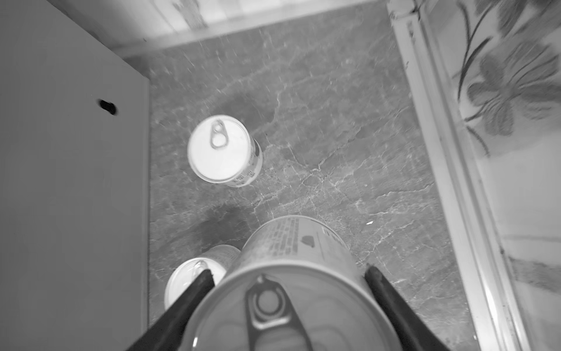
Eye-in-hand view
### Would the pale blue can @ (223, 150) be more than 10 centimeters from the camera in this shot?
yes

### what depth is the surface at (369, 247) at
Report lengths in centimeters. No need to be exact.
about 26 centimeters

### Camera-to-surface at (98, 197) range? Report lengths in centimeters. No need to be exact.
about 22 centimeters

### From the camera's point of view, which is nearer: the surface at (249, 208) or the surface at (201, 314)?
the surface at (201, 314)

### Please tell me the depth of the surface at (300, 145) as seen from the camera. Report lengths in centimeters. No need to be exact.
about 28 centimeters

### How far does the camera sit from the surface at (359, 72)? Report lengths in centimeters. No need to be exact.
about 29 centimeters

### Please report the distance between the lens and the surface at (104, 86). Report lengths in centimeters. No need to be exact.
about 24 centimeters

